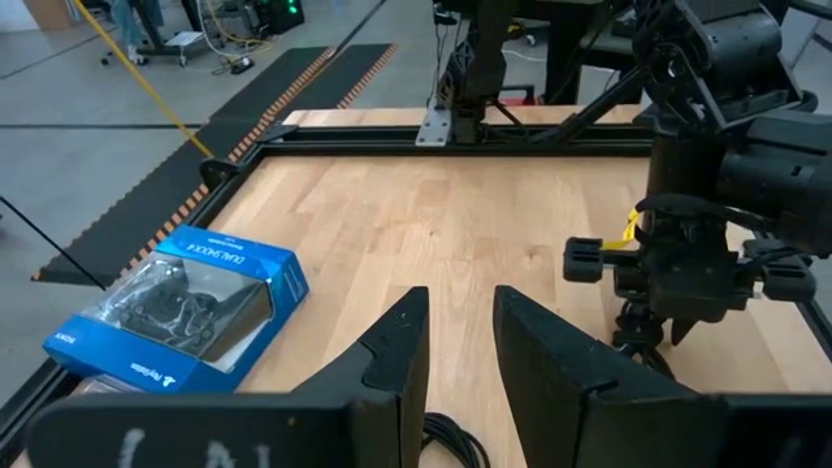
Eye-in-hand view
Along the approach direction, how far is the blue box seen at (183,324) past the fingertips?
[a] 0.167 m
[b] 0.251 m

[b] 0.251 m

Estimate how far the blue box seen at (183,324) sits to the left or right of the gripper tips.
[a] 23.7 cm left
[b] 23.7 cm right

[a] 23.7 cm left

